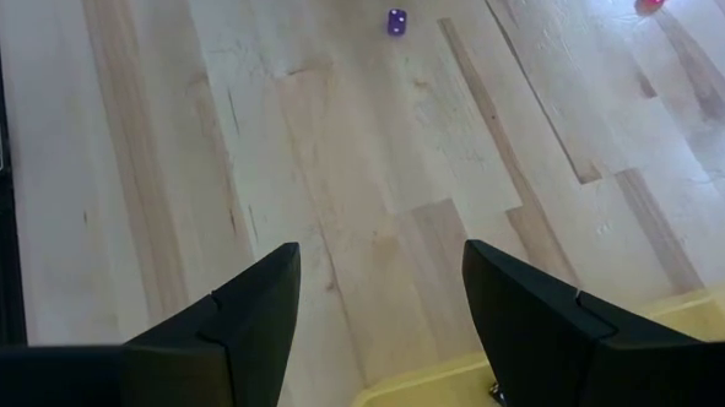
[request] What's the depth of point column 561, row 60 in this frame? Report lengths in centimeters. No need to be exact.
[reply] ~30cm
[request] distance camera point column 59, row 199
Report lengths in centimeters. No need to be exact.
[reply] ~26cm
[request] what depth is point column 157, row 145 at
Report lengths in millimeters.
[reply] ~271mm
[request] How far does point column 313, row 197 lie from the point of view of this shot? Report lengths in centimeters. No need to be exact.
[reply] ~27cm
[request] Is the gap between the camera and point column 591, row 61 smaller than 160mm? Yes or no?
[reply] no
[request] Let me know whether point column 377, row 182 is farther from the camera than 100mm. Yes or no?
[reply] yes
